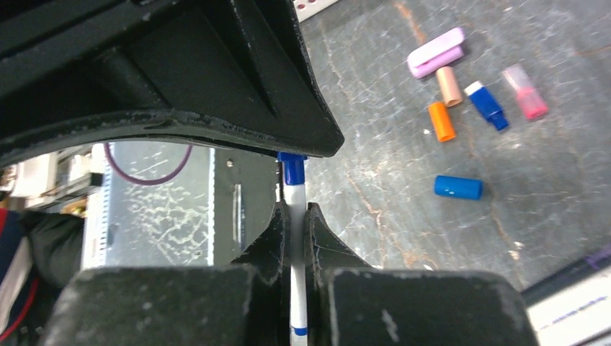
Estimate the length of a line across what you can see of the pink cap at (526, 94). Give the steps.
Real size ≈ 4.1 cm
Edges: (510, 67), (539, 116)
Size in the image = sqrt((539 - 510)^2 + (116 - 67)^2) = 57 px
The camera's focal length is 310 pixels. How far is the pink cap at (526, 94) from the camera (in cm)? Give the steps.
Distance = focal length * real size / size in the image = 310 * 4.1 / 57 = 22.3 cm
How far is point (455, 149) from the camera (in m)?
0.24
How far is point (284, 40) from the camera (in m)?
0.12
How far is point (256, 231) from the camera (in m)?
0.37
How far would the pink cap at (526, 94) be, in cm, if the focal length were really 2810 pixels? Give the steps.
Distance = focal length * real size / size in the image = 2810 * 4.1 / 57 = 202.1 cm
